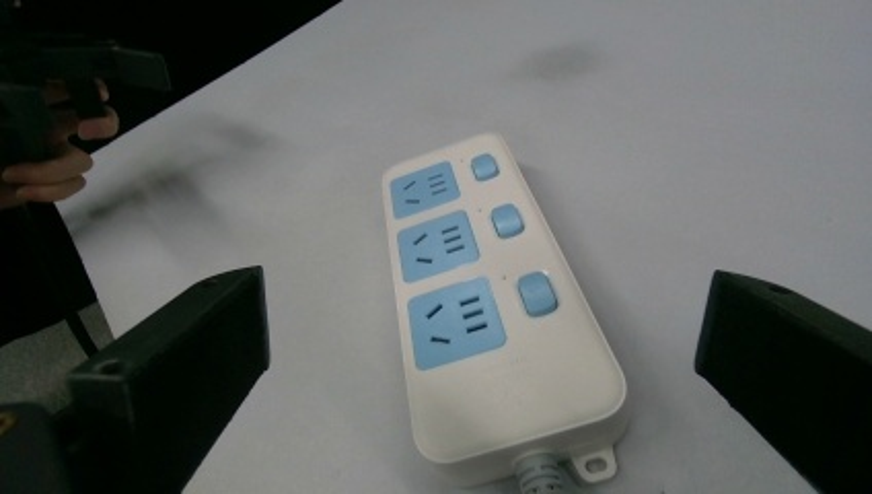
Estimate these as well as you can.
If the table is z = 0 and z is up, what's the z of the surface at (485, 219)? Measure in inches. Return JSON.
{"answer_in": 1.2}
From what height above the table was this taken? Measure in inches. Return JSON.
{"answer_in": 6.6}
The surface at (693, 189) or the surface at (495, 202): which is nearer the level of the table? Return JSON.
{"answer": "surface at (693, 189)"}
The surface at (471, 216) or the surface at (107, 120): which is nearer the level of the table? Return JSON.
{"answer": "surface at (471, 216)"}
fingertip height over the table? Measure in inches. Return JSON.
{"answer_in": 3.3}
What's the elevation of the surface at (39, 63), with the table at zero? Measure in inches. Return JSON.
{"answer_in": 4.8}
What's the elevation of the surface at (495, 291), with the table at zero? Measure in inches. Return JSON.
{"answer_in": 1.2}
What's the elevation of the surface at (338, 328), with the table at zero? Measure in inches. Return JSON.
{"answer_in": 0.0}
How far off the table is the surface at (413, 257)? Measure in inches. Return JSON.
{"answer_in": 1.2}
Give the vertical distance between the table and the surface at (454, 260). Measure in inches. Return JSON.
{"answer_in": 1.2}
